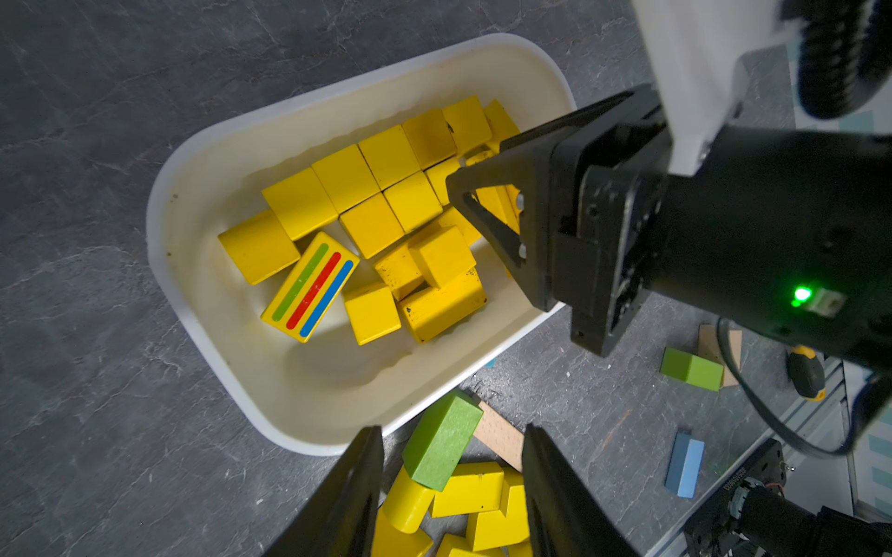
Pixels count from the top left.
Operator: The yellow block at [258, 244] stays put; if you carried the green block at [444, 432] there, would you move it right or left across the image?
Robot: Left
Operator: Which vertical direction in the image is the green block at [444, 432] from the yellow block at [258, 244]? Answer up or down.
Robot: Down
